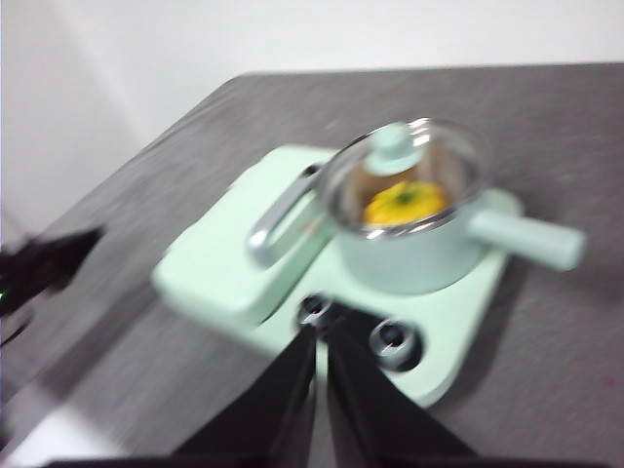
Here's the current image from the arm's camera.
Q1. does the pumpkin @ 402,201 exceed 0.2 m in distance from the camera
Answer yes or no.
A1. Yes.

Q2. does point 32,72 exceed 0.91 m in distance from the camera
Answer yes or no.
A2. Yes.

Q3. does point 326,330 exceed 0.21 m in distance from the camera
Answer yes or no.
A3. Yes.

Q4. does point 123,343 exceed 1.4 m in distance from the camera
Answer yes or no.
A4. No.

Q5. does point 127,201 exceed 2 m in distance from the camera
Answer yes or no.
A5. No.

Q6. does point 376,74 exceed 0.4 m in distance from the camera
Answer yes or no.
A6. Yes.

